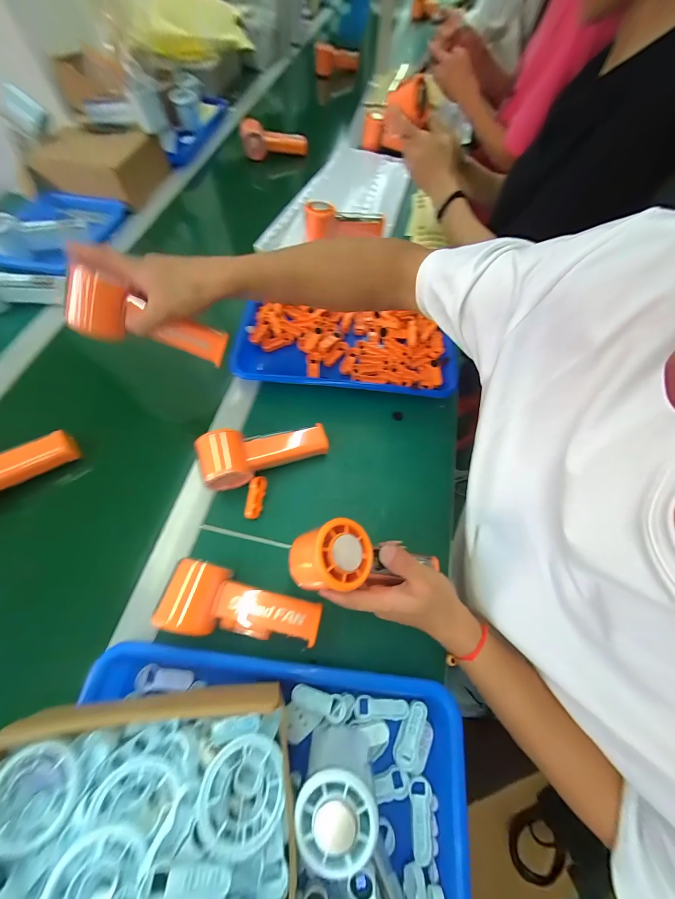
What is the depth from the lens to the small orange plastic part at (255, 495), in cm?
36.3
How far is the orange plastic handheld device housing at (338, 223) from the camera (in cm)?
56.8
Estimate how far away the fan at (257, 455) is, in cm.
37.2
